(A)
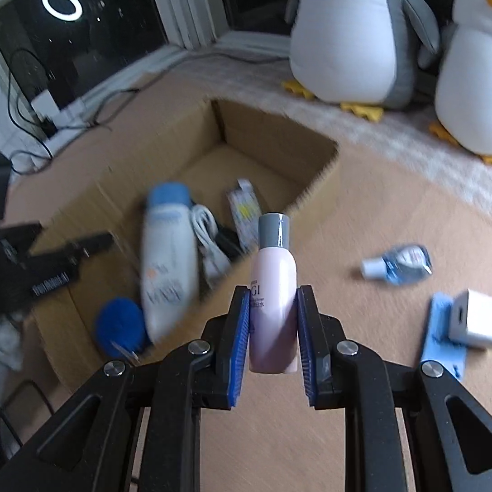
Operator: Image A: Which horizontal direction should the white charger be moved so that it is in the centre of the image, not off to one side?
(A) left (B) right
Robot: A
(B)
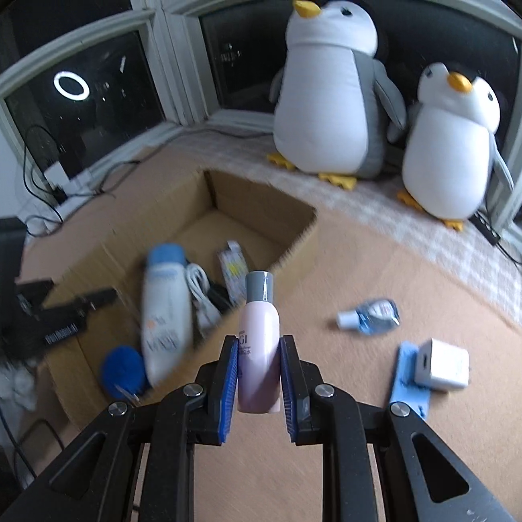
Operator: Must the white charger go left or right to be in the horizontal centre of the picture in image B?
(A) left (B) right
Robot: A
